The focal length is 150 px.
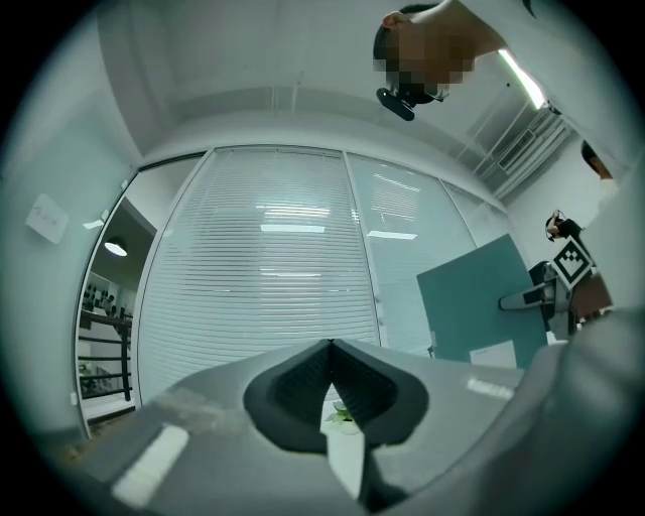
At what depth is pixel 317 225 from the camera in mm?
750

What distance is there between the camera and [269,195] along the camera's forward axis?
784 millimetres

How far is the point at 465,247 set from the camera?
916 millimetres

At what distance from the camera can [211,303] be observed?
50.6 cm

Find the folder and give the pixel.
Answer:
(485, 301)

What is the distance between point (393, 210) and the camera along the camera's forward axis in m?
0.896

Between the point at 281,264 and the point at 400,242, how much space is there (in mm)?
638

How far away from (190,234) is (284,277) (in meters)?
0.534

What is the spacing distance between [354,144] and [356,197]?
0.714 m

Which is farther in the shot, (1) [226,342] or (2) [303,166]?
(2) [303,166]

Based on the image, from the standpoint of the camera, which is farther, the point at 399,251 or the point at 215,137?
the point at 215,137

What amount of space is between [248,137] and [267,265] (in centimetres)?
117.7

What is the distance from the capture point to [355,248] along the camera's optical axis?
730mm

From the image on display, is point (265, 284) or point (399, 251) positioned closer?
point (265, 284)

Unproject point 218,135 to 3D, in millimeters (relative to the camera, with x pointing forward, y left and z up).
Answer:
(960, 958, 1122)

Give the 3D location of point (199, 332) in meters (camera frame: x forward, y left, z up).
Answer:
(0.450, 0.481, -0.272)

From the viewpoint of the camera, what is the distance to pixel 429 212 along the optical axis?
0.978m

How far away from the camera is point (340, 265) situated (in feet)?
2.225
